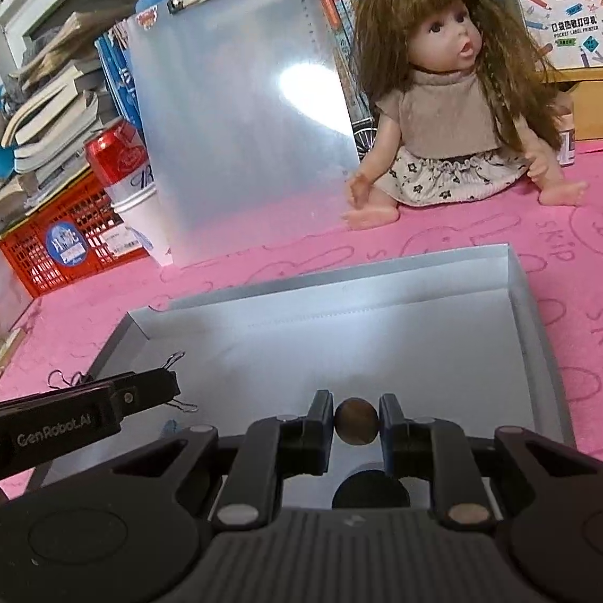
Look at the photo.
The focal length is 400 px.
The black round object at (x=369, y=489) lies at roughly 160 mm from the camera.
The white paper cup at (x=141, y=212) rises 77 mm from the table.
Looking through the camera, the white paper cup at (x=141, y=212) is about 393 mm away.
